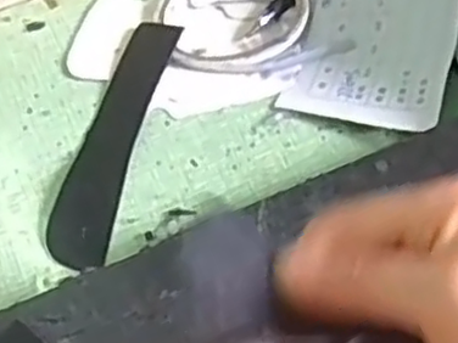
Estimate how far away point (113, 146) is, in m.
0.449
